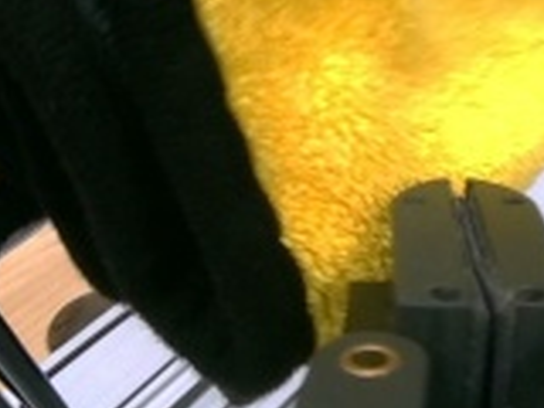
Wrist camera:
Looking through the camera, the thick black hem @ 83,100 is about 0.108 m away.
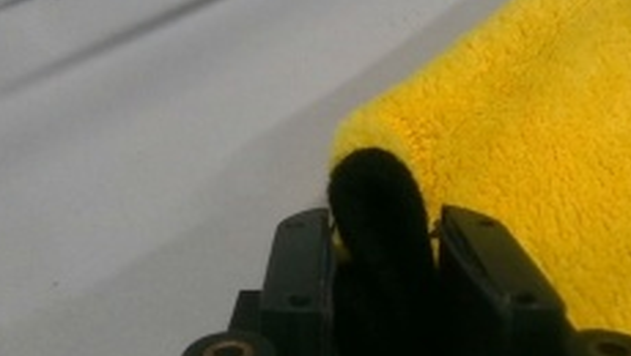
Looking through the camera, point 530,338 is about 0.067 m away.
